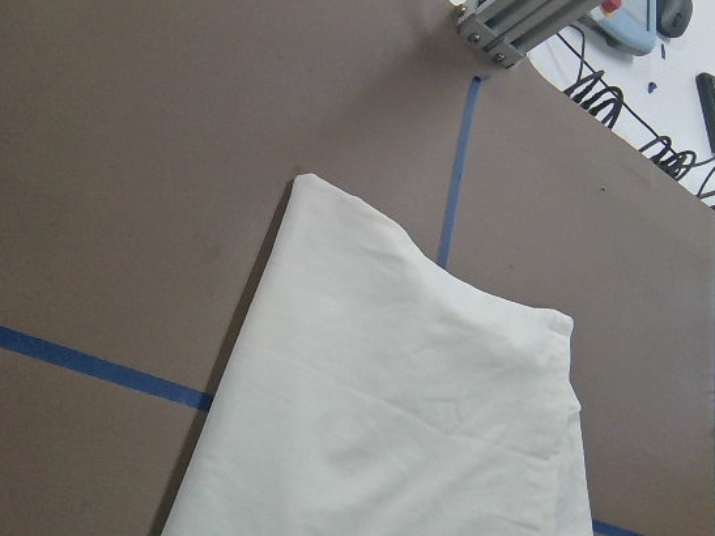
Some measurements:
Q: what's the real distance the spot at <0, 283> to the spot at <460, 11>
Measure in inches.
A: They're about 17.4 in apart.
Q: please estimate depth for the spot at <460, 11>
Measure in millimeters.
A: About 554 mm.
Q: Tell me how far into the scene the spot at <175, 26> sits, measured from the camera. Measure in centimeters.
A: That's 39.6 cm.
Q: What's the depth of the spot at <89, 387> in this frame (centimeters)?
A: 31.4 cm.
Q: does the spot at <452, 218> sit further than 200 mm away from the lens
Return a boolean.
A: True
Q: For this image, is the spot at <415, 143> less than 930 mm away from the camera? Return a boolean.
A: True
